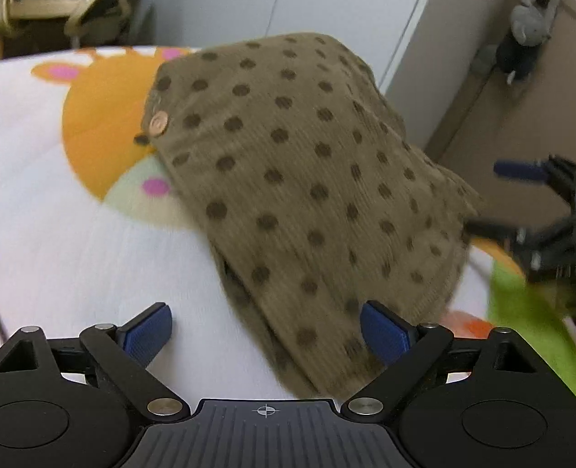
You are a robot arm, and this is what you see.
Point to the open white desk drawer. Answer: not in frame
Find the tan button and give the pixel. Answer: (157, 124)
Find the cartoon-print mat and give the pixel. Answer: (14, 180)
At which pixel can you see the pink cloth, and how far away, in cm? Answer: not in this picture
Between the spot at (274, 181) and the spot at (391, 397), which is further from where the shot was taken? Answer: the spot at (274, 181)
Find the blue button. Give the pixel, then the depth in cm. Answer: can't see any blue button
